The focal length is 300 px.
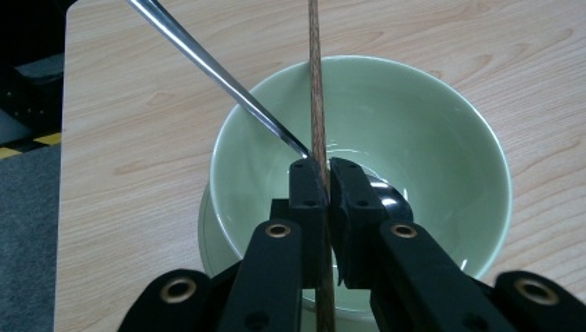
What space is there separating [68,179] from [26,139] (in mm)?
1108

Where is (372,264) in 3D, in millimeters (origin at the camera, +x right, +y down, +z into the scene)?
(21, 26, 79)

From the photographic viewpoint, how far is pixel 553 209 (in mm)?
181

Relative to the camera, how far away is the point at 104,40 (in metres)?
0.28

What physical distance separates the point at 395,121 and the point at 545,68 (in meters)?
0.17

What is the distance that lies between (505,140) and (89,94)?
12.65 inches

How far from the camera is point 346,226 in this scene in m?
0.08

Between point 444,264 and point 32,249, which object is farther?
point 32,249

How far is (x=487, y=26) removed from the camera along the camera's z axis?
0.27 metres

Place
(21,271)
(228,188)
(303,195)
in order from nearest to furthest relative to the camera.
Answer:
(303,195), (228,188), (21,271)

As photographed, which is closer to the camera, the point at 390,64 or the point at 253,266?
the point at 253,266

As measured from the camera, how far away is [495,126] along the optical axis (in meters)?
0.21

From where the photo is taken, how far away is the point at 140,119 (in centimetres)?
23.0

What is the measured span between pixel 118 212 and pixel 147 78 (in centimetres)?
12.1

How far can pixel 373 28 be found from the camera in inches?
10.78

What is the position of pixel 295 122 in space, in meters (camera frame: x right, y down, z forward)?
(0.001, -0.024, 0.167)

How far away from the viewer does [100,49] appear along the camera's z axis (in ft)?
0.90

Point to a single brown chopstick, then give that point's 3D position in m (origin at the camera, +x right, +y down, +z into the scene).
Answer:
(317, 89), at (0.010, -0.034, 0.131)
